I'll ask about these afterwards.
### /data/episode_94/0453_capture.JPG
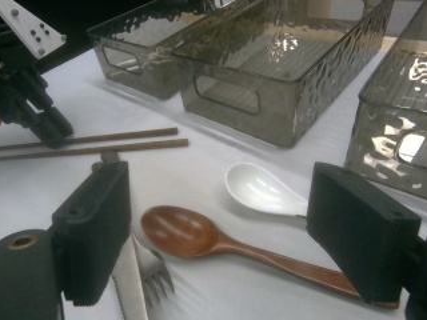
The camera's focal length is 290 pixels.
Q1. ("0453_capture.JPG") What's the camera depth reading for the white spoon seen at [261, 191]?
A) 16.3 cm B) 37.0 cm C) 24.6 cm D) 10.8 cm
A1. C) 24.6 cm

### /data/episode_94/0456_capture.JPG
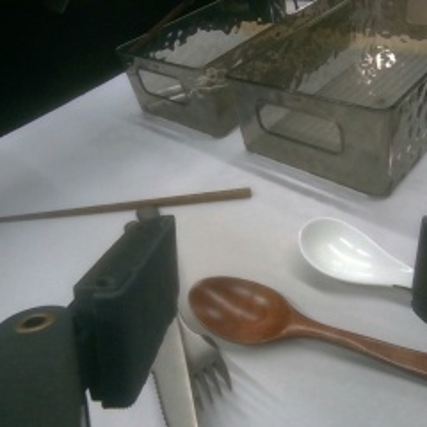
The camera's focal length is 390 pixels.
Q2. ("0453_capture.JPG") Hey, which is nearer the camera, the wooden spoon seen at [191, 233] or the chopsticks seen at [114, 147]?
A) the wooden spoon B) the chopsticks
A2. A) the wooden spoon

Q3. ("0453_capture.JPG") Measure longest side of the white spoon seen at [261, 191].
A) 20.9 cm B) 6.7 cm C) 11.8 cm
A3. B) 6.7 cm

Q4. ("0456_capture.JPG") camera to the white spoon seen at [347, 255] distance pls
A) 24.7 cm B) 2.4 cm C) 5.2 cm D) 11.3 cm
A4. A) 24.7 cm

